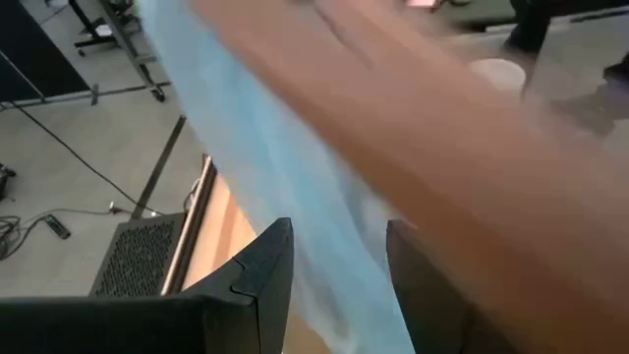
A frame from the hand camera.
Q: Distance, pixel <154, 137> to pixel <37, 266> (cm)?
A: approximately 109 cm
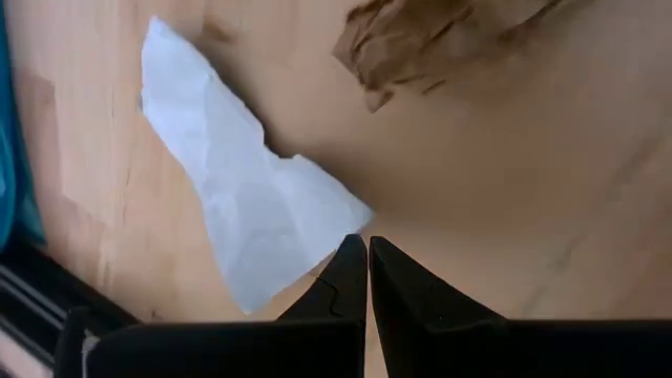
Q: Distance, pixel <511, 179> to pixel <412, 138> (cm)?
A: approximately 3 cm
